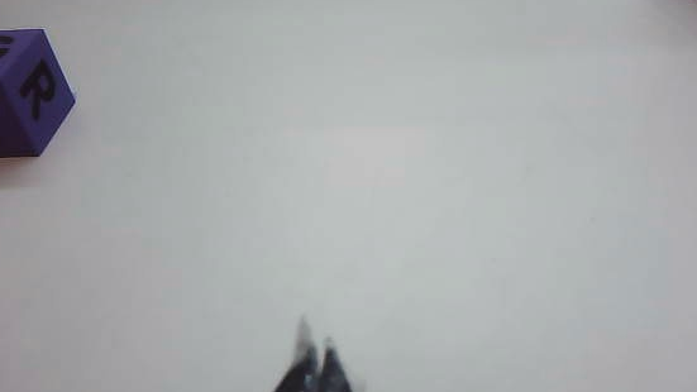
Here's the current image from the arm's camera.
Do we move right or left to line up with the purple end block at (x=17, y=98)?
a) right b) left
b) left
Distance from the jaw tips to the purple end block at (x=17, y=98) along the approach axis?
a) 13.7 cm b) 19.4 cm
b) 19.4 cm
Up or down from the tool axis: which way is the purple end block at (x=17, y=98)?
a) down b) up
a) down
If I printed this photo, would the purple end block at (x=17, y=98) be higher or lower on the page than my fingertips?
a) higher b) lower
a) higher
